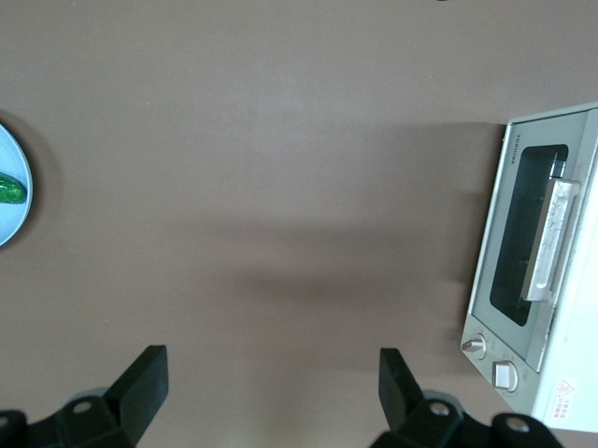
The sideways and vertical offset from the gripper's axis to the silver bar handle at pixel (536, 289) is 26.5 centimetres right and 4.9 centimetres down.
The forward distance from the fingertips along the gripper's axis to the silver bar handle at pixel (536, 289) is 23.5 centimetres.
